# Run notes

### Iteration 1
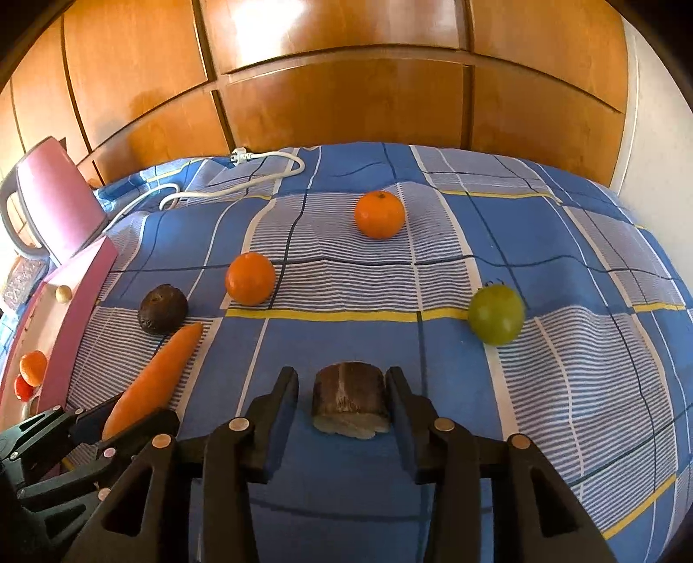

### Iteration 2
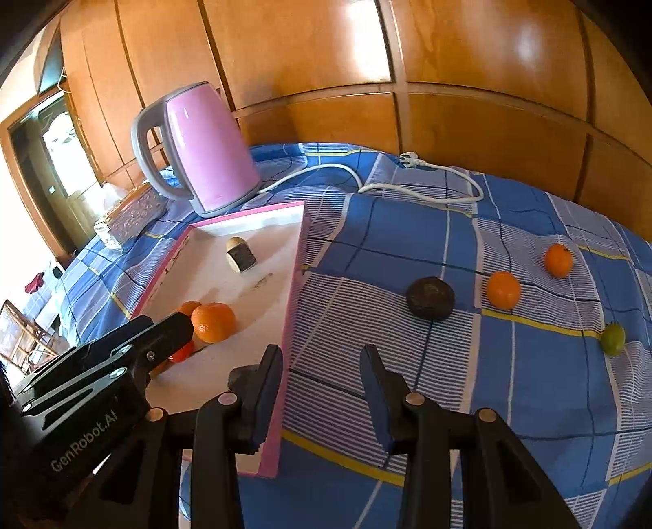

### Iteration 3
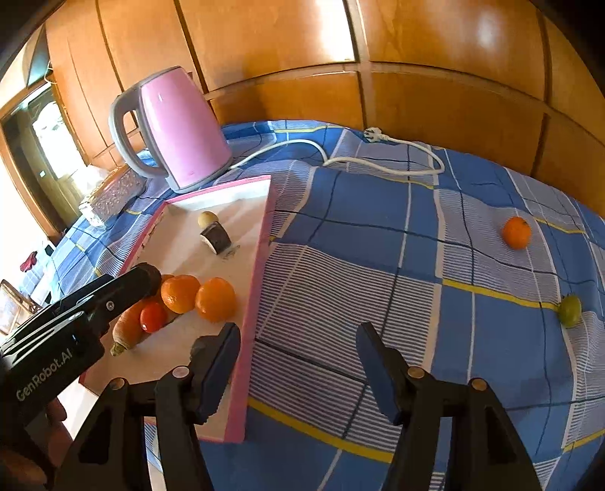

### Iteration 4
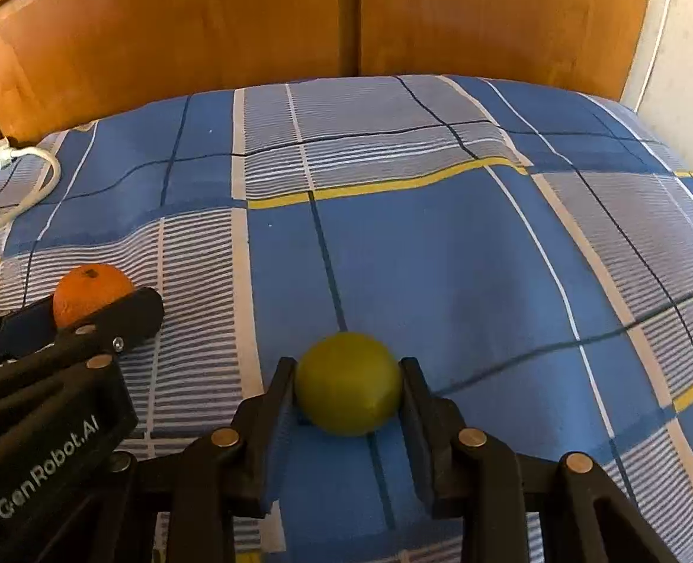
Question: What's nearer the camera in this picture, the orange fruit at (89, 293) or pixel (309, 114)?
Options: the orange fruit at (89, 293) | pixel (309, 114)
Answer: the orange fruit at (89, 293)

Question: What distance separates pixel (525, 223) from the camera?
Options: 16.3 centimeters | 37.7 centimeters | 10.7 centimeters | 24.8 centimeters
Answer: 16.3 centimeters

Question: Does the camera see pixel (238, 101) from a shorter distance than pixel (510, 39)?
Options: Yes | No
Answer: Yes

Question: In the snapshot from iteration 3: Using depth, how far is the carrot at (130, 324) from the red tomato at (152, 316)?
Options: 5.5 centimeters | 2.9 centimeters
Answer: 2.9 centimeters

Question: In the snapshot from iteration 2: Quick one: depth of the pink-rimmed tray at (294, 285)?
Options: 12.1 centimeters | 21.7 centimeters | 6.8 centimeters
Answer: 21.7 centimeters

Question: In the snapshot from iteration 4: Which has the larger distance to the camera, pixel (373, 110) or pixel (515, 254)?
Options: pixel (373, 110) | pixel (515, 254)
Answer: pixel (373, 110)

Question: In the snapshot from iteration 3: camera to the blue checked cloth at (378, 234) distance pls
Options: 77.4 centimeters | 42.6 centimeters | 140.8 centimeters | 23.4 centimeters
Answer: 23.4 centimeters

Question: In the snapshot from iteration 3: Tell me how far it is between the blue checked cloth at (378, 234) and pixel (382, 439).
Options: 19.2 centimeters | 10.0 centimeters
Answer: 19.2 centimeters

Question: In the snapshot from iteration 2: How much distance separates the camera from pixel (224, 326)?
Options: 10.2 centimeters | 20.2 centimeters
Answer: 20.2 centimeters

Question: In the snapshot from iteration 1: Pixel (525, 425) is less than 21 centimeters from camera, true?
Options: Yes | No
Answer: Yes

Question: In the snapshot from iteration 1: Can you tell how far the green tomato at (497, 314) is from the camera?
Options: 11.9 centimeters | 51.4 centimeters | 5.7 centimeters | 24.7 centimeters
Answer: 11.9 centimeters

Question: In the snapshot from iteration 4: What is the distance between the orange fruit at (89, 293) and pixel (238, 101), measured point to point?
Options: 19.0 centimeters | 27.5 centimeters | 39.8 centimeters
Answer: 19.0 centimeters

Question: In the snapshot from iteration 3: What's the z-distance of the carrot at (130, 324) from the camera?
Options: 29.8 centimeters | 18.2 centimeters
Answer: 18.2 centimeters

